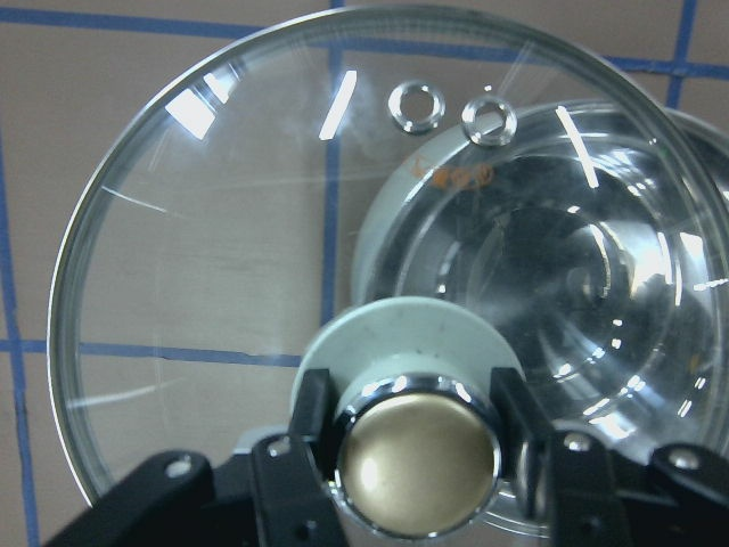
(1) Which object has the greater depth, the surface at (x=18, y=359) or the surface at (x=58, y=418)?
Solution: The surface at (x=18, y=359)
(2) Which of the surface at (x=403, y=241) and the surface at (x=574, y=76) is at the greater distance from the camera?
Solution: The surface at (x=403, y=241)
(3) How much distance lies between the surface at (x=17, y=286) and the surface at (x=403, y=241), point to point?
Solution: 313mm
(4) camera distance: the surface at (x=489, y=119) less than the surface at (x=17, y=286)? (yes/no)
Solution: Yes
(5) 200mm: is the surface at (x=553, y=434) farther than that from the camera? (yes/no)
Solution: No
